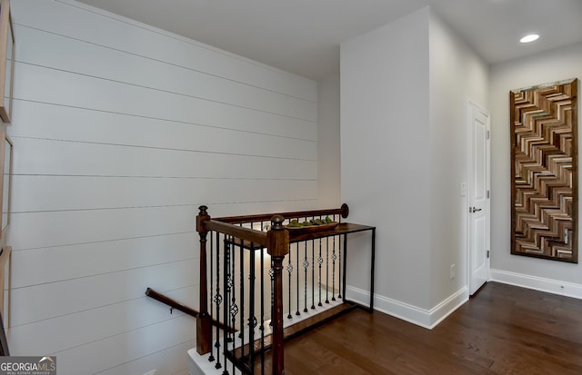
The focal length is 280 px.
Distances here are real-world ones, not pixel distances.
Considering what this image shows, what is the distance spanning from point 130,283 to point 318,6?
9.74ft

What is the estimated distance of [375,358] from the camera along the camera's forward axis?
193 centimetres

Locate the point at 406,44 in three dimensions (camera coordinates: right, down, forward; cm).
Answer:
(102, -127, 249)

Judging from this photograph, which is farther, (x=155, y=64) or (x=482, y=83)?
(x=482, y=83)

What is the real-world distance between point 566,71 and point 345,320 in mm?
3546

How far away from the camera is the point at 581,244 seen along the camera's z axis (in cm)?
296

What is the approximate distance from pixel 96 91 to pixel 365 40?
99.9 inches

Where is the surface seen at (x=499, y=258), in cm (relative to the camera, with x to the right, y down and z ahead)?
(261, 89, 352)

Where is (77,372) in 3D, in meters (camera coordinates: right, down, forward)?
(-1.73, 1.51, 2.29)

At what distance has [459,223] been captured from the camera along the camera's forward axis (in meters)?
2.79

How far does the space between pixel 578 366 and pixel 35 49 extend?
4.48 metres

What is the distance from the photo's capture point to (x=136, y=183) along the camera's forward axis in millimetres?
2645

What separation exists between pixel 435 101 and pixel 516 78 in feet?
6.13

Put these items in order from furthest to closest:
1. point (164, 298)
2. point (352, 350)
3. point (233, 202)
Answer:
point (233, 202)
point (164, 298)
point (352, 350)

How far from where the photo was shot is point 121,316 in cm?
251

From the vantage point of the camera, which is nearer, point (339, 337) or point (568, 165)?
point (339, 337)

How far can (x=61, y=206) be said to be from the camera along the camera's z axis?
2.28 metres

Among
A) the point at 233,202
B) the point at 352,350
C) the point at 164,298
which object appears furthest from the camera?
the point at 233,202

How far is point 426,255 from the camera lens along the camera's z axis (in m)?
2.35

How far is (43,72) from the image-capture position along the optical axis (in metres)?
2.22

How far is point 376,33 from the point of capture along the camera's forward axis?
8.90 feet

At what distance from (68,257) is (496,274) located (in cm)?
457
